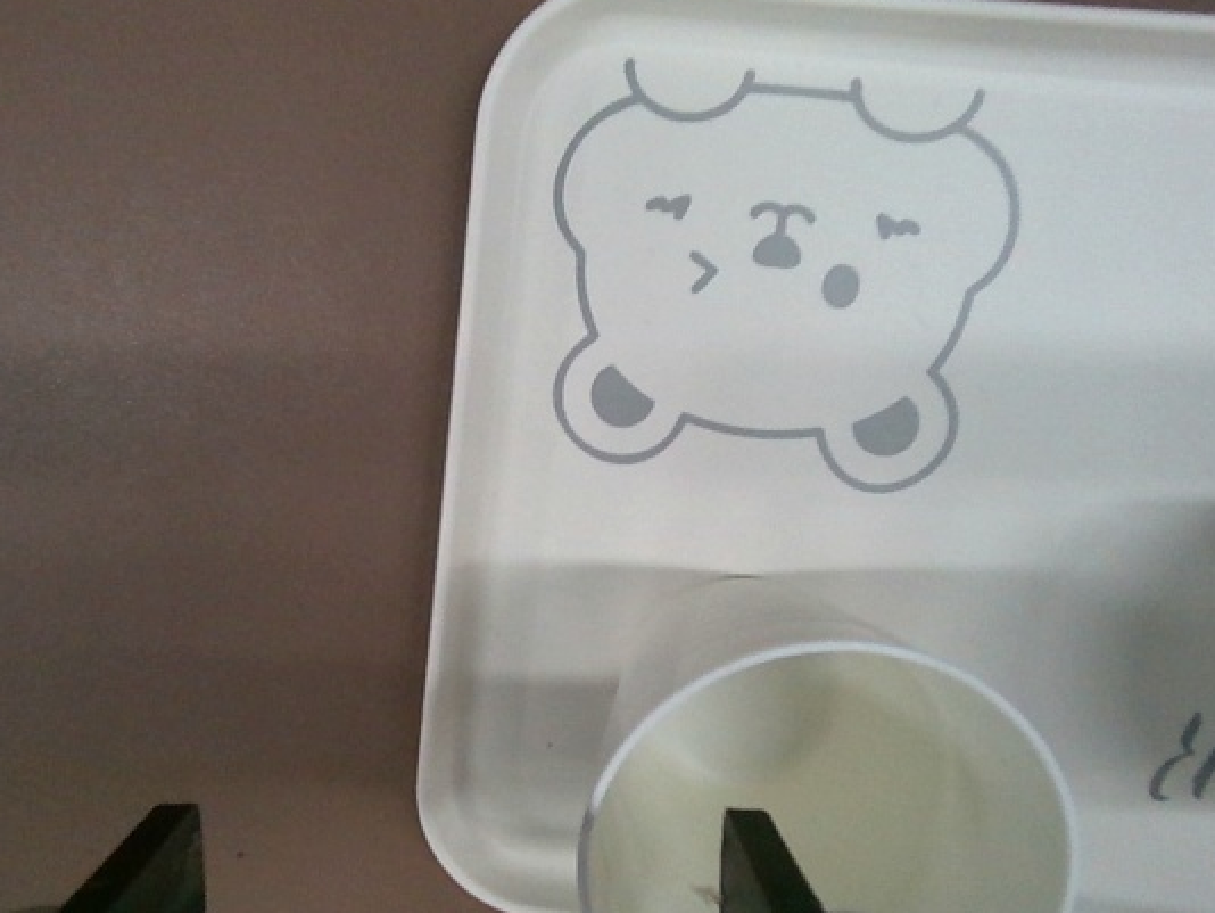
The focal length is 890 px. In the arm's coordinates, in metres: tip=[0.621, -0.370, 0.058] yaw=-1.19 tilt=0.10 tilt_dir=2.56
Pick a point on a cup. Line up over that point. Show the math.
Cup: at (915, 798)
Spot straight below the gripper: (497, 729)
Error right in the picture ≈ 0.092 m
Error up in the picture ≈ -0.001 m
Picture right, in the arm's axes = (cos(yaw), sin(yaw)) = (cos(-1.19), sin(-1.19)) = (0.372, -0.928)
Picture up, in the arm's axes = (-sin(yaw), cos(yaw)) = (0.928, 0.372)
Move = error right · picture right + error up · picture up = 0.092 · (0.372, -0.928) + (-0.001) · (0.928, 0.372) = (0.033, -0.086) m
New position = tip + move = (0.621, -0.370) + (0.033, -0.086) = (0.654, -0.456) m
Length of the move = √(0.033² + (-0.086)²) = 0.092 m
Lined up before the move (within 0.02 m)? 0.092 ≥ 0.02, so no
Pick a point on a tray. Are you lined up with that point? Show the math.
Tray: at (852, 283)
Spot straight below the gripper: (497, 729)
Error right in the picture ≈ 0.085 m
Error up in the picture ≈ 0.108 m
Picture right, in the arm's axes = (cos(yaw), sin(yaw)) = (cos(-1.19), sin(-1.19)) = (0.372, -0.928)
Picture up, in the arm's axes = (-sin(yaw), cos(yaw)) = (0.928, 0.372)
Move = error right · picture right + error up · picture up = 0.085 · (0.372, -0.928) + 0.108 · (0.928, 0.372) = (0.132, -0.039) m
New position = tip + move = (0.621, -0.370) + (0.132, -0.039) = (0.753, -0.409) m
Length of the move = √(0.132² + (-0.039)²) = 0.138 m
Lined up (within 0.02 m)? 0.138 ≥ 0.02, so no
